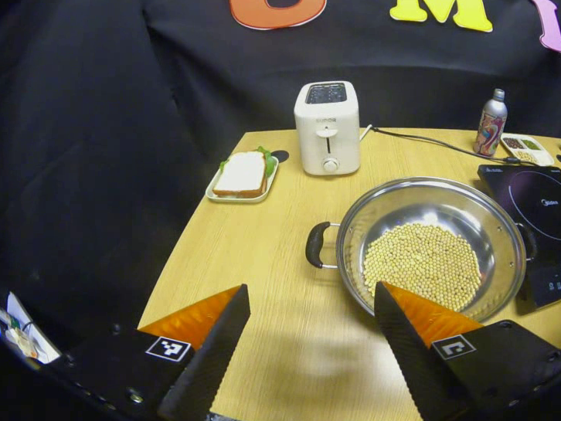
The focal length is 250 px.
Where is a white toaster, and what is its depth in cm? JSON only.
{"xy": [326, 107], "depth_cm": 44.5}
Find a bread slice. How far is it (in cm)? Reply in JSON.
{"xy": [240, 183], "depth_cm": 47.4}
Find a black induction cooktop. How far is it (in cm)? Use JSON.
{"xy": [525, 181], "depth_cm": 36.1}
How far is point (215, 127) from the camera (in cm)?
75.3
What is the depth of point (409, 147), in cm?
58.6
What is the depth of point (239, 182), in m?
0.476
